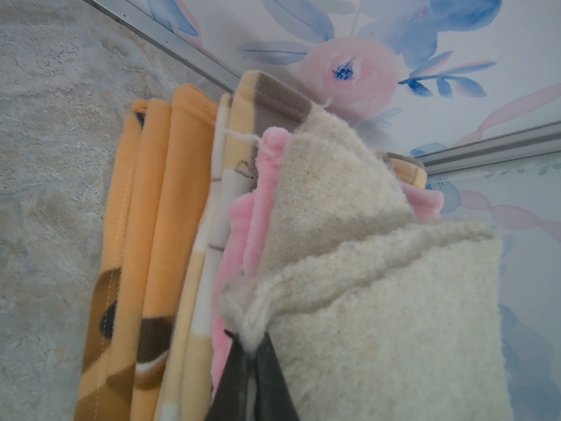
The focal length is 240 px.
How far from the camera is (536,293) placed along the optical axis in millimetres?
340

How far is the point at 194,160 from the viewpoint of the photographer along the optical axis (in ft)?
0.693

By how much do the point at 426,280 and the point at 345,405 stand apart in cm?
6.7

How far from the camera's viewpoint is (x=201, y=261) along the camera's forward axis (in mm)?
180

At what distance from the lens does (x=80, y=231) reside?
0.617ft

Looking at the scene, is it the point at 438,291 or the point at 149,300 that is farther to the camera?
the point at 149,300

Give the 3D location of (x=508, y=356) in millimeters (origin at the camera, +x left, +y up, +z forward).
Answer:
(-296, -178, 341)

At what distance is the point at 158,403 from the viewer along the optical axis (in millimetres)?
168

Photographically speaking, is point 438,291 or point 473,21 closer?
point 438,291

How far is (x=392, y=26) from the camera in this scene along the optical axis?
0.841 ft

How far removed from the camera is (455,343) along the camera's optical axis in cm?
13.3

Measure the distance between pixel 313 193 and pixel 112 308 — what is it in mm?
183

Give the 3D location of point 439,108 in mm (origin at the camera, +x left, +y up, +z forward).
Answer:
(-221, 134, 355)

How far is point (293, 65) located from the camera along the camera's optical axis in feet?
1.012

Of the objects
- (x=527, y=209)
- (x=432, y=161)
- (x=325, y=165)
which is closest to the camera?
(x=325, y=165)

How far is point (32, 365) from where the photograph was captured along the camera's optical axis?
16.1 cm

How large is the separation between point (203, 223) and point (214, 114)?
0.330ft

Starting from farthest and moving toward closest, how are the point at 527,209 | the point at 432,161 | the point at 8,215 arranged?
the point at 432,161, the point at 527,209, the point at 8,215

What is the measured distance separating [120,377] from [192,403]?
62mm

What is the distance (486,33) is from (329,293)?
1.022 feet

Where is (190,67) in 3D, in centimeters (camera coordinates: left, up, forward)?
(11.2, 16.4, 28.1)

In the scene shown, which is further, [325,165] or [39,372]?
[39,372]

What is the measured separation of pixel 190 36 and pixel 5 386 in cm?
35.4
